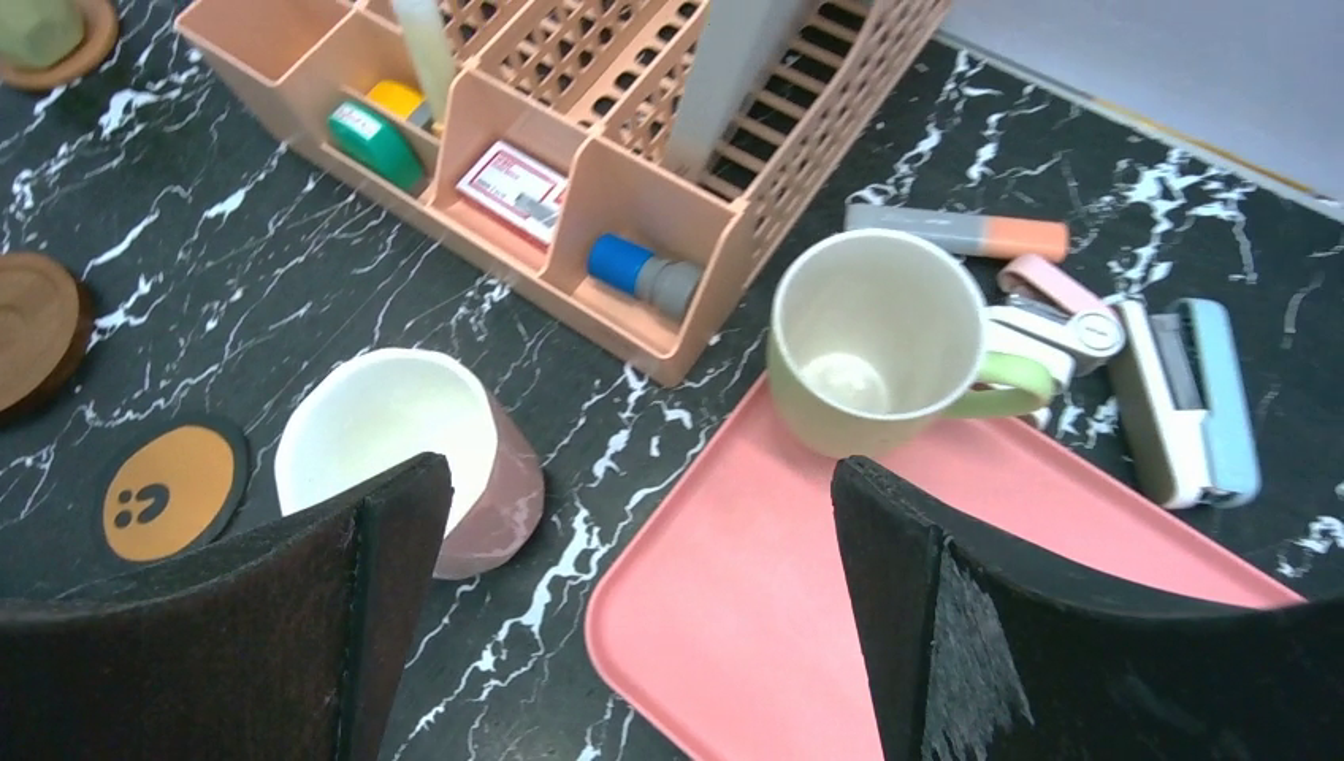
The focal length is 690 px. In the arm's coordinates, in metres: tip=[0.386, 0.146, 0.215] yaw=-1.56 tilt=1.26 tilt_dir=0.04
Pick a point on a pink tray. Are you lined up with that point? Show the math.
Pink tray: at (720, 619)
Where the gripper would land if it went straight down: (686, 577)
Error right in the image ≈ 0.016 m
Error up in the image ≈ -0.019 m
Image right, in the arm's axes = (cos(yaw), sin(yaw)) = (cos(-1.56), sin(-1.56)) = (0.011, -1.000)
Image up, in the arm's axes = (-sin(yaw), cos(yaw)) = (1.000, 0.011)
Move = error right × image right + error up × image up = 0.016 × (0.011, -1.000) + (-0.019) × (1.000, 0.011) = (-0.019, -0.016) m
Target = tip + move = (0.386, 0.146) + (-0.019, -0.016) = (0.367, 0.130) m
Distance to move = √((-0.019)² + (-0.016)²) = 0.025 m
Lined up (within 0.02 m)? 0.025 ≥ 0.02, so no
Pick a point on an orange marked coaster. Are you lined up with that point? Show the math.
Orange marked coaster: at (175, 479)
Where the gripper would land if it went straight down: (686, 577)
Error right in the image ≈ -0.276 m
Error up in the image ≈ 0.055 m
Image right, in the arm's axes = (cos(yaw), sin(yaw)) = (cos(-1.56), sin(-1.56)) = (0.011, -1.000)
Image up, in the arm's axes = (-sin(yaw), cos(yaw)) = (1.000, 0.011)
Move = error right × image right + error up × image up = -0.276 × (0.011, -1.000) + 0.055 × (1.000, 0.011) = (0.052, 0.277) m
Target = tip + move = (0.386, 0.146) + (0.052, 0.277) = (0.438, 0.423) m
Distance to move = √(0.052² + 0.277²) = 0.282 m
Lined up (within 0.02 m)? 0.282 ≥ 0.02, so no
